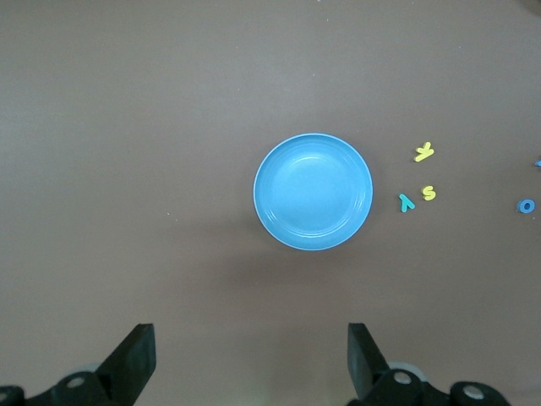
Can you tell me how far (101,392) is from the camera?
9.9 centimetres

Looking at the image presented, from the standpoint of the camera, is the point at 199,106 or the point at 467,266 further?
the point at 467,266

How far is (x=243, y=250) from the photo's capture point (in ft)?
1.936

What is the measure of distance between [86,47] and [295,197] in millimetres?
420

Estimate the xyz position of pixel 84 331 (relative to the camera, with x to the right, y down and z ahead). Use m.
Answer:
(-0.364, 0.240, 0.626)

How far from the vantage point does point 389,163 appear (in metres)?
0.557

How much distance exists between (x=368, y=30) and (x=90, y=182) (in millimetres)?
531

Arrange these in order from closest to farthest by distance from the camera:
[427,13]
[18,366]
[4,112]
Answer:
1. [427,13]
2. [4,112]
3. [18,366]

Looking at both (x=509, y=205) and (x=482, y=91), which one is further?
(x=509, y=205)

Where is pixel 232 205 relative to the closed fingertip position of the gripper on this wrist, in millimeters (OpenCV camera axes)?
(-62, -63, 411)

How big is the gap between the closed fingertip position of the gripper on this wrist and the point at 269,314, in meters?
0.470

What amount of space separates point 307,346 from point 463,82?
1.765 ft

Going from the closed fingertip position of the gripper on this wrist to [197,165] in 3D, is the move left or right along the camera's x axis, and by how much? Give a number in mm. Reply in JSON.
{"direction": "left", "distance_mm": 120}

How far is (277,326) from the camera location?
618 mm

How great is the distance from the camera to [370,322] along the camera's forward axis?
61.2 centimetres

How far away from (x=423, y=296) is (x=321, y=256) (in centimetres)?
20.6

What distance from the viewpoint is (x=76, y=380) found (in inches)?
4.04

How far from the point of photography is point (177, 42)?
0.524 m

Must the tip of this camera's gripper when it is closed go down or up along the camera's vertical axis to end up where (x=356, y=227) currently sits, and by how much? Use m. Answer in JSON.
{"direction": "up", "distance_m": 0.026}

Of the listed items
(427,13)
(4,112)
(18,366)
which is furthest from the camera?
(18,366)

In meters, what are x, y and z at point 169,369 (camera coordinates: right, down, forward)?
(-0.204, 0.320, 0.641)

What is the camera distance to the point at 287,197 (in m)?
0.563

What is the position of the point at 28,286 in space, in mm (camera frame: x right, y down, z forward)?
(-460, 150, 610)

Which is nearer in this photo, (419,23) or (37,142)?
(419,23)

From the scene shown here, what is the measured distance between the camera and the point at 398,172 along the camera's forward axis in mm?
559

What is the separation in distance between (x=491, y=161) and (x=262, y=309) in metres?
0.479

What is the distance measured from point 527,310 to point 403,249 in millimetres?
265
